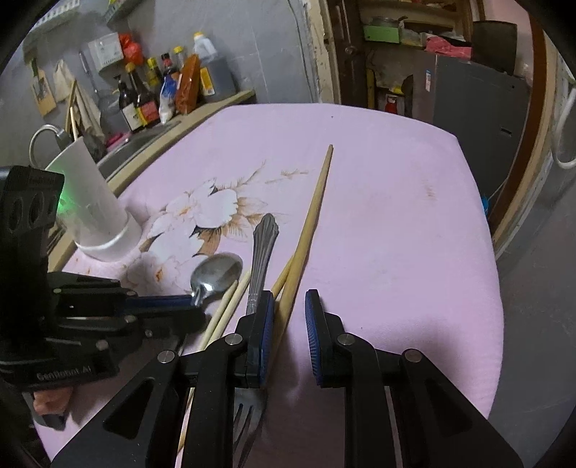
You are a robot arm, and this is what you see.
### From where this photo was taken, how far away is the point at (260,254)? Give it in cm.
In this image, the depth of the point at (260,254) is roughly 16.0cm.

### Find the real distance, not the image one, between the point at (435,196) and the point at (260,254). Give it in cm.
The direct distance between the point at (435,196) and the point at (260,254) works out to 16.0cm.

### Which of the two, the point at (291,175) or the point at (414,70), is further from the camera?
Of the point at (291,175) and the point at (414,70), the one with the larger depth is the point at (414,70).

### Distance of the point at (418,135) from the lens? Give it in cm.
Seen from the camera, the point at (418,135) lies at a depth of 23.9cm.

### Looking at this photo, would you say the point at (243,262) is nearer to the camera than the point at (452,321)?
No

